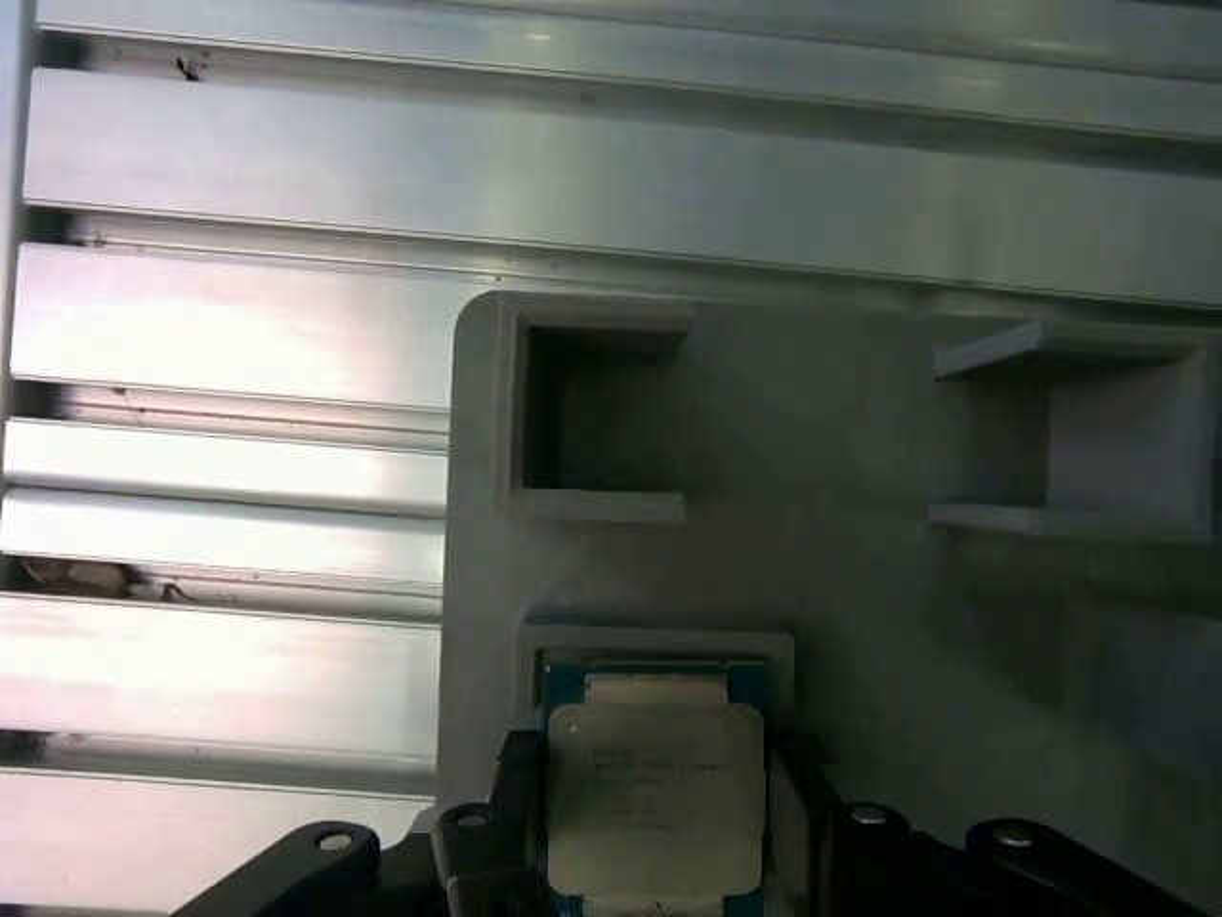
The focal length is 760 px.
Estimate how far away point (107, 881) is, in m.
0.171
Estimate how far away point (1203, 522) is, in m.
0.130
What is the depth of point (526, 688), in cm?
15.5
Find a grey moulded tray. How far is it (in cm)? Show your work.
Position in the image: (1121, 396)
Edges: (1069, 535), (1079, 325)
Apparent size = sqrt((1079 - 1069)^2 + (535 - 325)^2) = 210 px
Actual size ≈ 3.7 cm
Distance from the camera = focal length * actual size / apparent size = 760 * 3.7 / 210 = 13.4 cm
